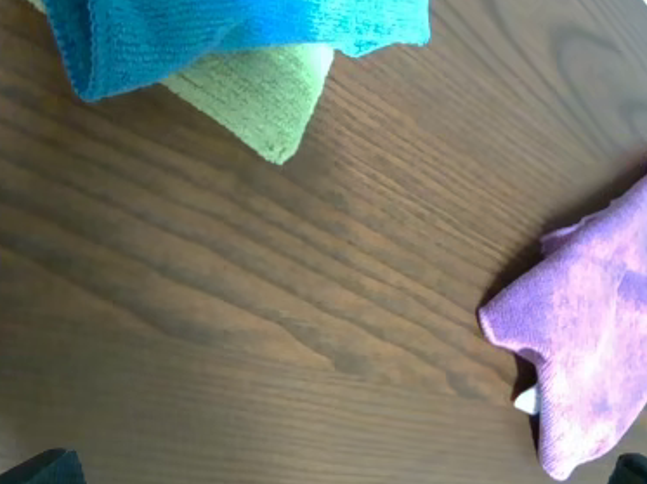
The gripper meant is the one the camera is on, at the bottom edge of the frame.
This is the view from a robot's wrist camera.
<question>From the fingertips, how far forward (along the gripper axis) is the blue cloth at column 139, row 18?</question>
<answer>0.094 m</answer>
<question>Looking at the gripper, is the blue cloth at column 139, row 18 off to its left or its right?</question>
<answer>left</answer>
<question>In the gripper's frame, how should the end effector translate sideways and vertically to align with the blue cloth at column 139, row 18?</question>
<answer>left: 0.052 m, up: 0.069 m</answer>
